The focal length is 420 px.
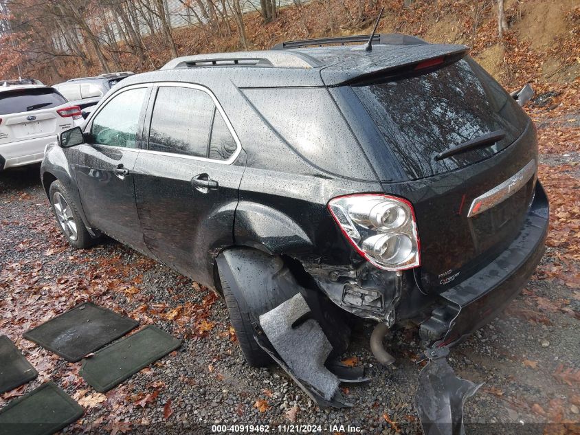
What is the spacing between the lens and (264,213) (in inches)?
93.3

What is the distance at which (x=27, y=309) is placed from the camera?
4.02 m

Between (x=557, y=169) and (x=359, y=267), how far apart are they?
4.65 m

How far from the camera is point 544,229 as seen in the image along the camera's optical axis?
2672mm

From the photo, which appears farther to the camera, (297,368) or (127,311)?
(127,311)

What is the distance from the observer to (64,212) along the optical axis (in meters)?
5.07

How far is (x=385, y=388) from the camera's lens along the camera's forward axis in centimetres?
254

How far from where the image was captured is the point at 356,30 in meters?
14.9

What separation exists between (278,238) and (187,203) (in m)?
0.89

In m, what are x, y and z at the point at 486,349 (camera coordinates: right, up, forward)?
(1.28, -0.86, 2.71)

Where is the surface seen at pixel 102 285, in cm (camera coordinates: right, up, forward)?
(-192, -70, 427)

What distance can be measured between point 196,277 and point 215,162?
3.24 feet

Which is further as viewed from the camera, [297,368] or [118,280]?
[118,280]

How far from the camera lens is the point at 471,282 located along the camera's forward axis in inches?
87.7

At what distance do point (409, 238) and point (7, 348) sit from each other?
11.1 ft

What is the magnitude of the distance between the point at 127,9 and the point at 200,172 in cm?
2246

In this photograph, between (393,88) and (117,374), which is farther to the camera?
(117,374)

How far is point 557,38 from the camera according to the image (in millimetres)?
9870

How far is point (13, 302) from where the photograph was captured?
13.7 ft

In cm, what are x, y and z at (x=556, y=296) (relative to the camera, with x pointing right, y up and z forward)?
(201, -59, 313)

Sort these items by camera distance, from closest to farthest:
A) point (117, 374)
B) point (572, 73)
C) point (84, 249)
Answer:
point (117, 374)
point (84, 249)
point (572, 73)

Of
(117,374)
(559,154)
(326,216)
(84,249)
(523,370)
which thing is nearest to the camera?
(326,216)

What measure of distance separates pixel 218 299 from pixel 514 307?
237 cm
